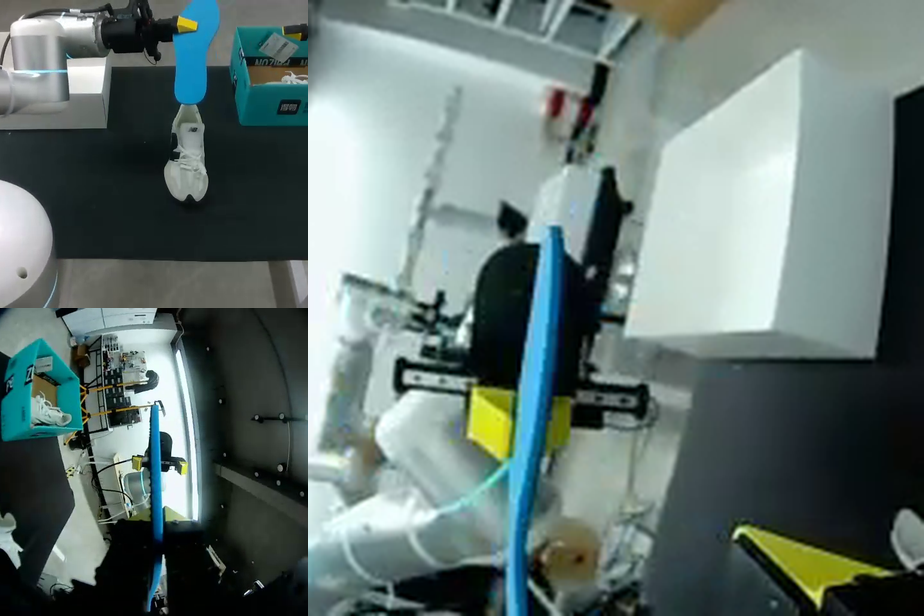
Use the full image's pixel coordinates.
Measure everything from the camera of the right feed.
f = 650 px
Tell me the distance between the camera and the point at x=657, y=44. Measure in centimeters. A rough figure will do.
419 centimeters.
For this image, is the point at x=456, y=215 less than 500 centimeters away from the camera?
Yes.
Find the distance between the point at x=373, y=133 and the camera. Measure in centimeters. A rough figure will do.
468 centimeters.
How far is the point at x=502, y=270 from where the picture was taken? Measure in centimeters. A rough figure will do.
38 centimeters.
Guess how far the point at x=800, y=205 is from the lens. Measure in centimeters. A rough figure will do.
61 centimeters.
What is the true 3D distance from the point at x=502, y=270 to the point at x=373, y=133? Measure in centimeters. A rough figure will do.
486 centimeters.
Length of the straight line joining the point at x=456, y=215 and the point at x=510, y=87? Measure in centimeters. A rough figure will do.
152 centimeters.
